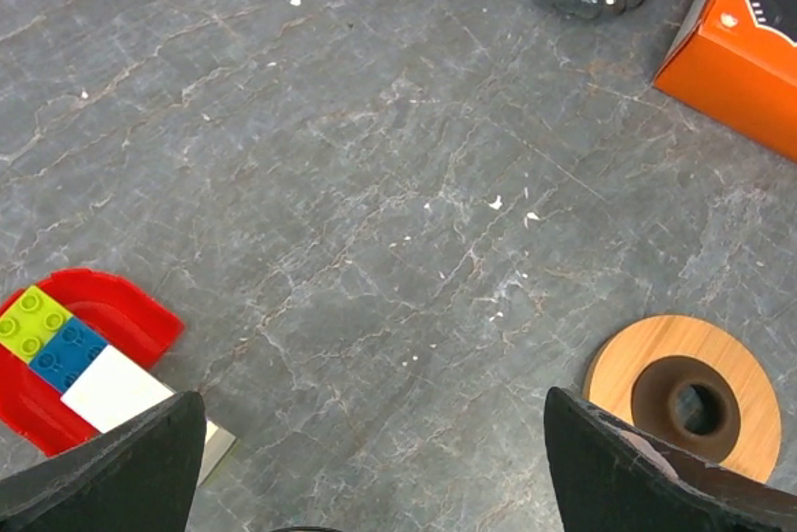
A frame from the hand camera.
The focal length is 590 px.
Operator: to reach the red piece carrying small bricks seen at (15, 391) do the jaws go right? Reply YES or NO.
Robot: NO.
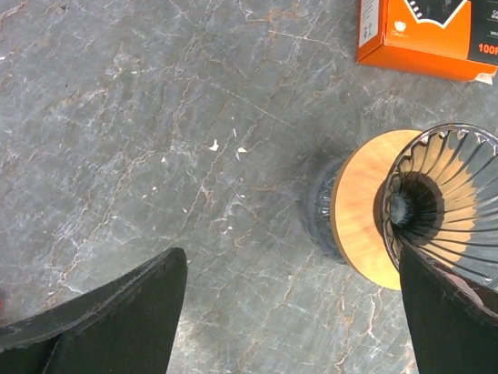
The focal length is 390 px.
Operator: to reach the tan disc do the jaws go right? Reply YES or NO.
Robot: YES.
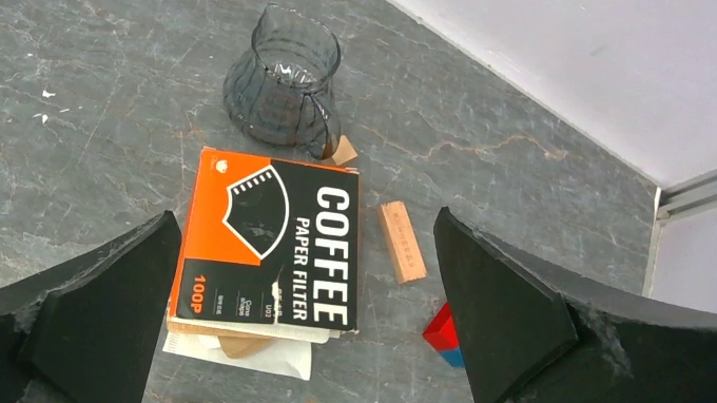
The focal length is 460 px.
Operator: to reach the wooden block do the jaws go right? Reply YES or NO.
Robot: YES.
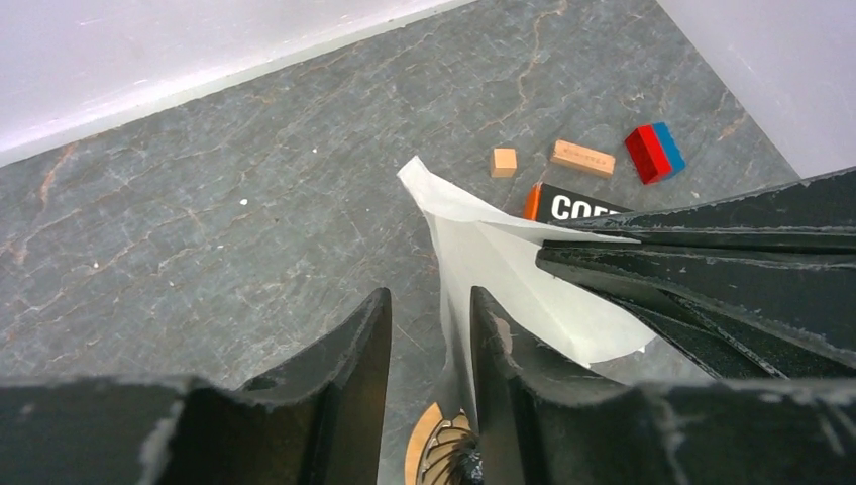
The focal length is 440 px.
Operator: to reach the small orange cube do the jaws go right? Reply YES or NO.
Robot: YES.
